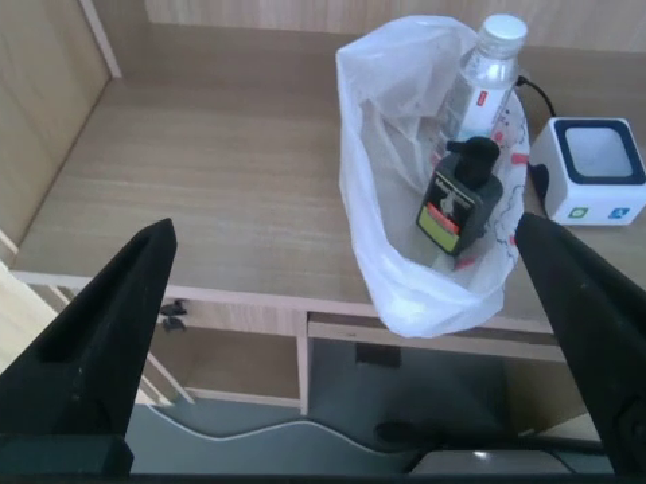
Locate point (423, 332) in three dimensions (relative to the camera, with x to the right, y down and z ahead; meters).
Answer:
(0.090, 0.083, 0.403)

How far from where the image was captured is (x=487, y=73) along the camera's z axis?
410mm

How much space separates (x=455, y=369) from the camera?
3.696ft

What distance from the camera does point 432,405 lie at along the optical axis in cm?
107.2

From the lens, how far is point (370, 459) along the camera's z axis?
99.7 centimetres

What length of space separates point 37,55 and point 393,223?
0.439 metres

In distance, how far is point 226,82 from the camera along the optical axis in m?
0.631

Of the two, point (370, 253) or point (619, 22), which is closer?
point (370, 253)

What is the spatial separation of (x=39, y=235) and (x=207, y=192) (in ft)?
0.624

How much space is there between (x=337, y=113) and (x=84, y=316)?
55.4cm

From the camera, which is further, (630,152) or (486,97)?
(630,152)

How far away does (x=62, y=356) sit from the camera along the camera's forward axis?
0.083 metres

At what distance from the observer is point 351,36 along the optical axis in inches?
27.55

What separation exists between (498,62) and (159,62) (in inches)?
19.02

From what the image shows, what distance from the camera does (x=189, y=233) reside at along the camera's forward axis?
0.485 meters

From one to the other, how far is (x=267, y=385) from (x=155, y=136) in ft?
2.002

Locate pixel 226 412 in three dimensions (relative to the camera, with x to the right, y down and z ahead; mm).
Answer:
(-231, 408, 1040)

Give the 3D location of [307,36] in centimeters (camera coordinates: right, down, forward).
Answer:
(-2.5, -32.3, 70.1)

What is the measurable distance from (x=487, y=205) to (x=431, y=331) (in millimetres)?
129

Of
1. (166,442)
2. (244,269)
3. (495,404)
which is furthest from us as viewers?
(495,404)

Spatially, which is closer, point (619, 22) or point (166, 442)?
point (619, 22)

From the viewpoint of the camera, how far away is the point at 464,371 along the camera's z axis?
3.685ft

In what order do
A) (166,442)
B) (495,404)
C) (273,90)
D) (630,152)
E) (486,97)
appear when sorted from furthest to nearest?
(495,404) > (166,442) > (273,90) > (630,152) > (486,97)
